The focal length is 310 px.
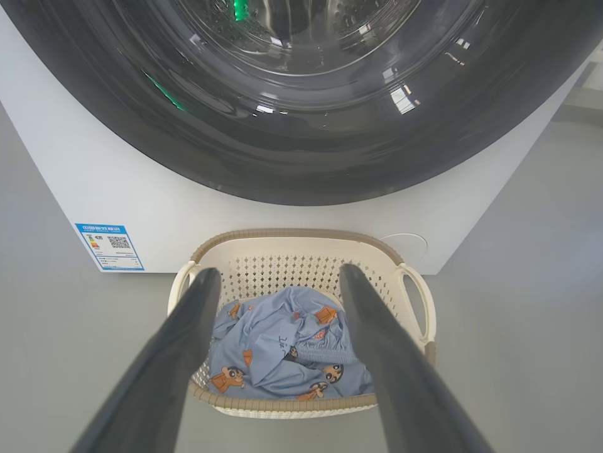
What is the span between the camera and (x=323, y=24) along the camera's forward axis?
0.29 meters

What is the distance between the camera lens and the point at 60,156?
12.43 inches

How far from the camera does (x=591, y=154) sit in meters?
0.98

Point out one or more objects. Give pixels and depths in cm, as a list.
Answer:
- washing machine door (289, 158): 30.6 cm

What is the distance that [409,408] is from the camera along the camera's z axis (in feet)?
0.21

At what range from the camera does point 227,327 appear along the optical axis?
1.398 feet

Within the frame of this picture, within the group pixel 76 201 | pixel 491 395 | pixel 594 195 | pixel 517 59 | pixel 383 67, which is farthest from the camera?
pixel 594 195

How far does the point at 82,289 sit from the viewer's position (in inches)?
18.61

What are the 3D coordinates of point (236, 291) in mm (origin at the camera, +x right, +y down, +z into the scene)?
(-99, 101, 475)

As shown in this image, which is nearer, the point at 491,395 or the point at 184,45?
the point at 184,45

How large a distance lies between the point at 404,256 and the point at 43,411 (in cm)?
53.4

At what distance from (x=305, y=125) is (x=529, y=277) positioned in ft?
1.82

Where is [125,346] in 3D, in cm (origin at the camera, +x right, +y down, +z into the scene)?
(-24.5, 16.9, 42.4)

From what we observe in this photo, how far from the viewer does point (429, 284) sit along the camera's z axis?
0.56 meters

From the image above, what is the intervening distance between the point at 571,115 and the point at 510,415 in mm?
1250

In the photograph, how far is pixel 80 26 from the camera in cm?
21.5

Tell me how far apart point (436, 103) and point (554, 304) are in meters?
0.50

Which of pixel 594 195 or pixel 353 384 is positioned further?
pixel 594 195
